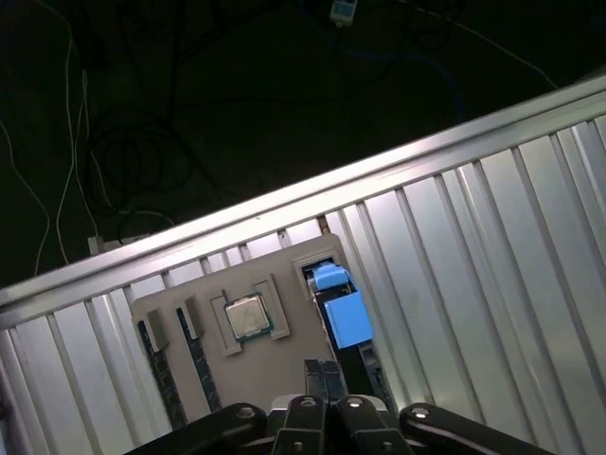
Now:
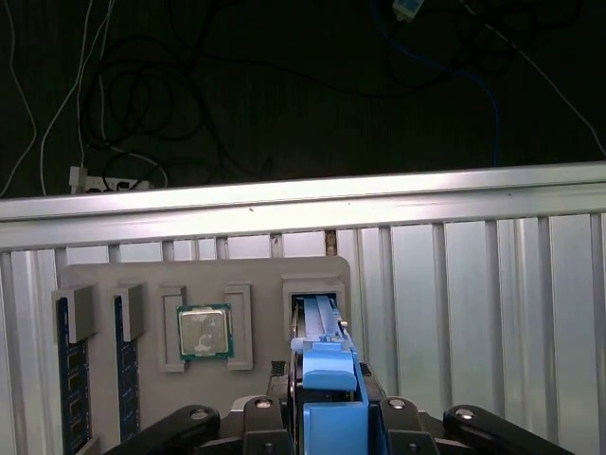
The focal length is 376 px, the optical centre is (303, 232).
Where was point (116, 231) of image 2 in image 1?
[164, 262]
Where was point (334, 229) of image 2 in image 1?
[323, 215]
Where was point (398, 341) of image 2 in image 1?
[394, 285]
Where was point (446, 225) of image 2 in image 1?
[405, 187]
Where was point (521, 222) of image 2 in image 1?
[460, 169]
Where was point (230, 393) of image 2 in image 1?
[279, 360]
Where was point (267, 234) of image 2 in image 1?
[274, 232]
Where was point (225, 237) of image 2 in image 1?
[244, 243]
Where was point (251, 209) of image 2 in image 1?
[257, 217]
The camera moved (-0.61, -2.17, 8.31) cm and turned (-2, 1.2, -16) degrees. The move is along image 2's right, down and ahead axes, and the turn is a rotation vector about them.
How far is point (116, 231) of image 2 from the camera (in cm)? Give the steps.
Match in image 1: (164, 262)
Lens distortion: small
Without the rotation = (164, 262) rotated by (2, -1.2, 16) degrees = (154, 208)
Parallax in x = 154 - 116 = 38 px
Pixels from centre = 154 - 303 = -149 px
Depth = (focal length * move right - pixels from centre * move ahead) / parallax = (376 * (-0.61) - (-149) * 8.31) / 38 = (-229.36 - (-1238.19)) / 38 = 1008.83 / 38 = 26.5 cm
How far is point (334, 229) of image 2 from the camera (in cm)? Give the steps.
Match in image 1: (323, 215)
Lens distortion: small
Without the rotation = (323, 215) rotated by (2, -1.2, 16) degrees = (321, 207)
Parallax in y = 207 - 229 = -22 px
Pixels from centre = 207 - 232 = -25 px
Depth = (focal length * move down - pixels from centre * move ahead) / parallax = (376 * (-2.17) - (-25) * 8.31) / (-22) = (-815.92 - (-207.75)) / (-22) = -608.17 / (-22) = 27.6 cm
